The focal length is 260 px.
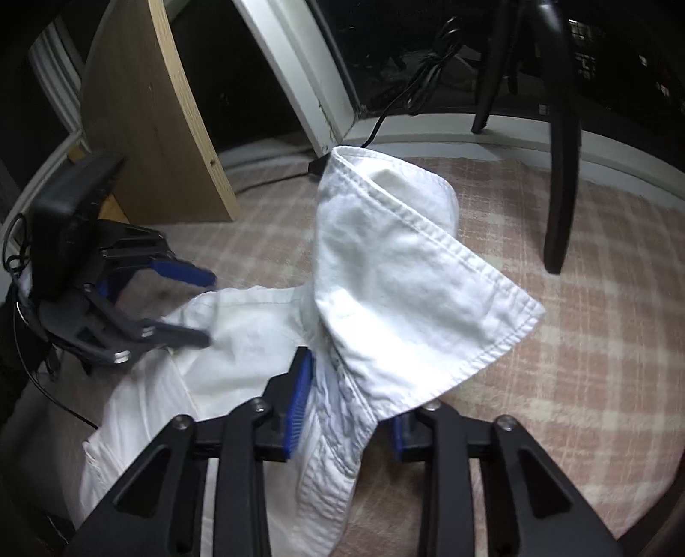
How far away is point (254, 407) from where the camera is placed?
76mm

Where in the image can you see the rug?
(578,343)

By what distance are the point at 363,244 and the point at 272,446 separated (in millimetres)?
76

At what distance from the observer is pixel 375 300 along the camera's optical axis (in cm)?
9.8

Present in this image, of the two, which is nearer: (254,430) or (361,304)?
(254,430)

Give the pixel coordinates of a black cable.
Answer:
(375, 128)

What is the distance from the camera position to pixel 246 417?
0.230 ft

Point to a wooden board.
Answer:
(150, 107)

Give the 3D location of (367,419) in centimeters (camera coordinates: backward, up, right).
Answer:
(-8.4, -4.8, 0.8)

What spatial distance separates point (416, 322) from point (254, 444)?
6.8 cm

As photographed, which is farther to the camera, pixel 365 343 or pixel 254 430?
pixel 365 343

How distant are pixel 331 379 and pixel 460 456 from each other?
6.1 cm

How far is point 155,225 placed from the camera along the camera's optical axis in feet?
1.44

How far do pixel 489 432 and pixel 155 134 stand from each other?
1.297 feet

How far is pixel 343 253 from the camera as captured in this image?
0.337 ft

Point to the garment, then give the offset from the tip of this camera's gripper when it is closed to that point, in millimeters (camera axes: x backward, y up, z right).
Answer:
(385, 266), offset (34, 43, 14)

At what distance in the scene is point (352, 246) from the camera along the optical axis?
0.329 ft

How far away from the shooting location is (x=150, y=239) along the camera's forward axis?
185 mm

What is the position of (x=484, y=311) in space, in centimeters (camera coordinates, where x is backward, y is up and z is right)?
(-8.3, -1.0, 4.9)

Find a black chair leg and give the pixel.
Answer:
(561, 150)

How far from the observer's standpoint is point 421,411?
7.7 centimetres
